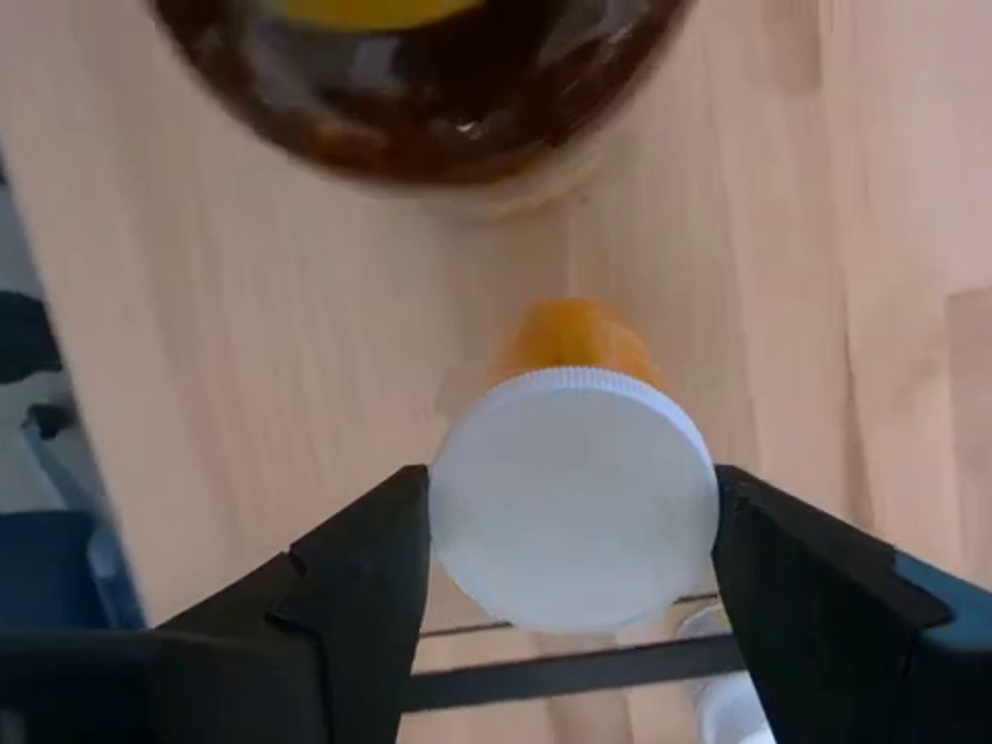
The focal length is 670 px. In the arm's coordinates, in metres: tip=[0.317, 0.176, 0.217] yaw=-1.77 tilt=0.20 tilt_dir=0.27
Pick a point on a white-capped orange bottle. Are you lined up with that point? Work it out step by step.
White-capped orange bottle: at (571, 497)
Spot straight below the gripper: (578, 490)
Error right in the picture ≈ 0.000 m
Error up in the picture ≈ 0.002 m
Picture right, in the arm's axes = (cos(yaw), sin(yaw)) = (cos(-1.77), sin(-1.77)) = (-0.198, -0.980)
Picture up, in the arm's axes = (-sin(yaw), cos(yaw)) = (0.980, -0.198)
Move = error right × picture right + error up × picture up = 0.000 × (-0.198, -0.980) + 0.002 × (0.980, -0.198) = (0.002, 0.000) m
Goal = tip + move = (0.317, 0.176) + (0.002, 0.000) = (0.319, 0.176) m
Length of the move = √(0.002² + 0.000²) = 0.002 m
Lined up (within 0.02 m)? 0.002 < 0.02, so yes
